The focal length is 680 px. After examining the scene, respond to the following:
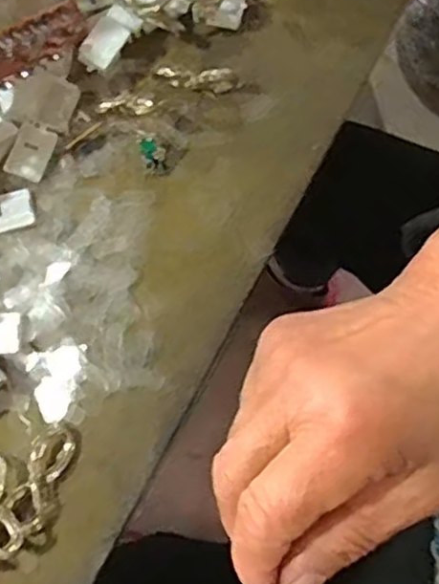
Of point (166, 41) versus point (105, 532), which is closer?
point (105, 532)

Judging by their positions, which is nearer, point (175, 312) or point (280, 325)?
point (280, 325)

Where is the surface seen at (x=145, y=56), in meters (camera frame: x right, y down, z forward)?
(-0.040, -0.127, 0.355)

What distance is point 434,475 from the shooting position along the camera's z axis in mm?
229

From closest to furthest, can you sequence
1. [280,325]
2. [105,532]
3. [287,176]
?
[280,325], [105,532], [287,176]

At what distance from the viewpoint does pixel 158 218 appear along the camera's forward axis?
0.34 m

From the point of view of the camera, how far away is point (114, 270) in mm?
331

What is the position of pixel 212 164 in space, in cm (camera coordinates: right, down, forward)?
(-0.3, -6.5, 34.5)

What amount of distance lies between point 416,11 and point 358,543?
39.72 inches

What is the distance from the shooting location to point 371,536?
0.779 ft

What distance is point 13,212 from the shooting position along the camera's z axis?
33.4 cm

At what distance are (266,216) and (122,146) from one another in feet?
0.27

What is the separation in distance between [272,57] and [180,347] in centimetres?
16.2

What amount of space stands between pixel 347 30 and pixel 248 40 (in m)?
0.05

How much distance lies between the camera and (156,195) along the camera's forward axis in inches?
13.42

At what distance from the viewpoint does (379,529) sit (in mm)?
237

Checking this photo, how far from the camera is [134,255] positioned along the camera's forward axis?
33.4 centimetres

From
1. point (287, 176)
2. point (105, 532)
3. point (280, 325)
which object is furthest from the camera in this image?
point (287, 176)

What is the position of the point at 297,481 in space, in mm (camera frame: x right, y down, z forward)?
(23, 56, 217)

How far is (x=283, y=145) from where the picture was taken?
13.73 inches

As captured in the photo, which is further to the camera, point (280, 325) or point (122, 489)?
point (122, 489)

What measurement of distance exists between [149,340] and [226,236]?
0.06 m
